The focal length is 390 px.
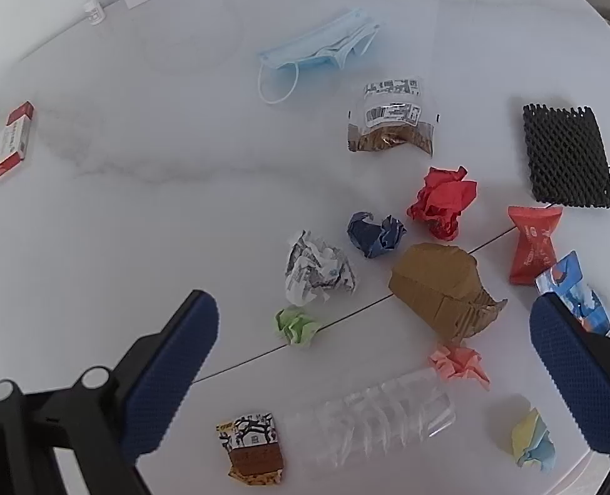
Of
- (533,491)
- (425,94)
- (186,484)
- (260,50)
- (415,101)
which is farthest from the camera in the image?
(260,50)

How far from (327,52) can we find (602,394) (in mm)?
487

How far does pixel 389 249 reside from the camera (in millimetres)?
327

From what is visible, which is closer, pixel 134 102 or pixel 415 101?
pixel 415 101

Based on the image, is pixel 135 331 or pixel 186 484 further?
pixel 135 331

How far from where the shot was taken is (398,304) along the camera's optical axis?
1.097 ft

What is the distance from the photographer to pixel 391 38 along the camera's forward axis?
0.457 metres

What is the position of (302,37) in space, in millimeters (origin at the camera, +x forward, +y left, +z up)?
(484, 12, 294)

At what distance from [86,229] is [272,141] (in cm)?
26.0

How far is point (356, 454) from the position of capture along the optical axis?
295 millimetres

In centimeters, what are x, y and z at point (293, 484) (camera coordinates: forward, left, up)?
(29.4, 1.9, -21.1)

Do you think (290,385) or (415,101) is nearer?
(290,385)

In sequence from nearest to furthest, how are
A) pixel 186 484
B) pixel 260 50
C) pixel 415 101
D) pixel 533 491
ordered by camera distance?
1. pixel 533 491
2. pixel 186 484
3. pixel 415 101
4. pixel 260 50

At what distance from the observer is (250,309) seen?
14.08 inches

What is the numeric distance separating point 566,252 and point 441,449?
22.6 centimetres

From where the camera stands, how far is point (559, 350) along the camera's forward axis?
0.279 feet

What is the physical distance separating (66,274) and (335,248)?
334 millimetres

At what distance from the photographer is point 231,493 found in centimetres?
29.9

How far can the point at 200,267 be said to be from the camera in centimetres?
38.1

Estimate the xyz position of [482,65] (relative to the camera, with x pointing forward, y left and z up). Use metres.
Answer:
(0.417, -0.226, 0.234)

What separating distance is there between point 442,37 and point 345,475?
535 millimetres

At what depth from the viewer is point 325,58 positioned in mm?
448

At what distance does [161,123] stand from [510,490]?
22.19 inches
